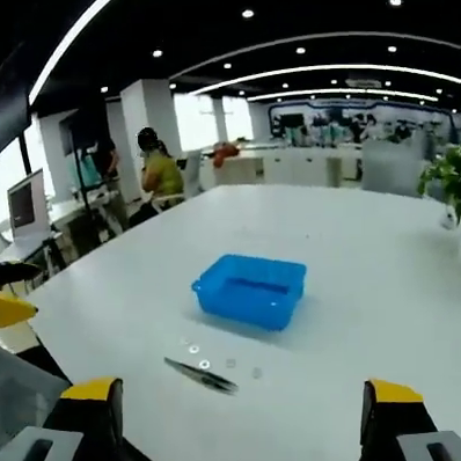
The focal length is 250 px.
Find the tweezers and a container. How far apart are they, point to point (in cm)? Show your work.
Tweezers: at (200, 373), depth ~ 29.5 cm
Container: at (251, 291), depth ~ 39.0 cm
Offset in the image plane ~ 12.1 cm
Depth offset = 39.0 - 29.5 = 9.5 cm
Straight-line distance = sqrt(offset in the image plane**2 + depth offset**2) = sqrt(12.1**2 + 9.5**2) = 15.4 cm
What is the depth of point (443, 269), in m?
0.405
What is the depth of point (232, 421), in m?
0.234
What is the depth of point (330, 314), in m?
0.360
